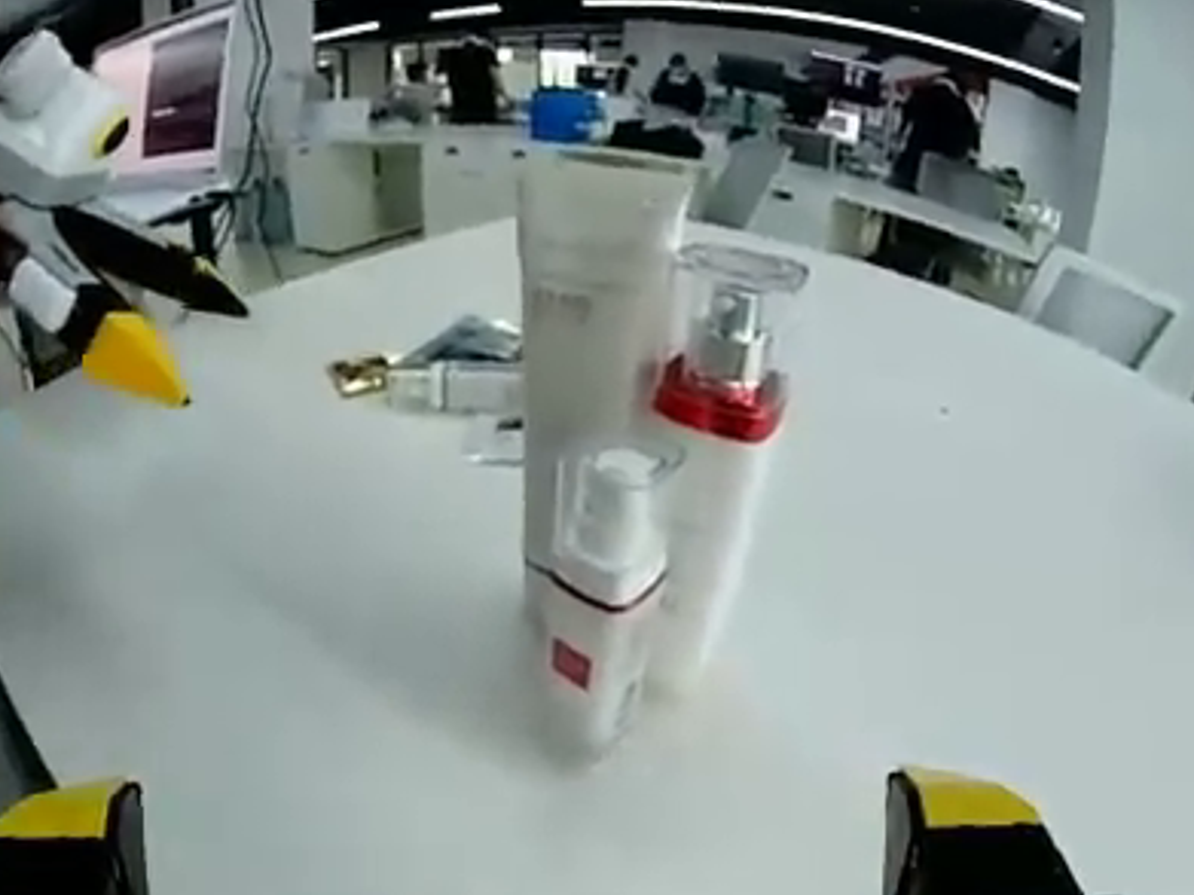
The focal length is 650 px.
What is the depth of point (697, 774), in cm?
21.8
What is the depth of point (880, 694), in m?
0.24
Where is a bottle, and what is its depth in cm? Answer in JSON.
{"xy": [606, 560], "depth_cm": 17.3}
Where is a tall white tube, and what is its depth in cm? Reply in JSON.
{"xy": [600, 209], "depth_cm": 18.0}
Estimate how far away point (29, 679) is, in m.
0.24
